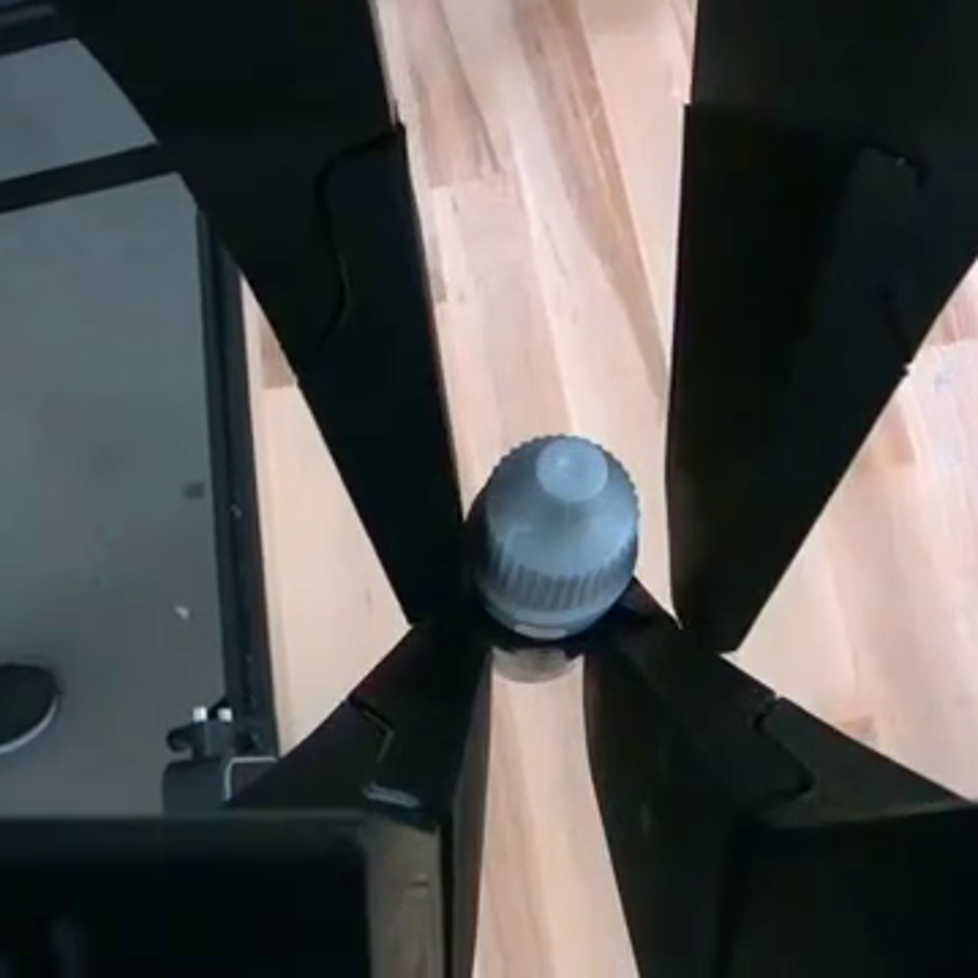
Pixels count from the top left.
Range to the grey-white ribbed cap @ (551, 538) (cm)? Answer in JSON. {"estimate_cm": 8.1}
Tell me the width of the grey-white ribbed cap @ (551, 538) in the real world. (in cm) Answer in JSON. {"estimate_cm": 1.6}
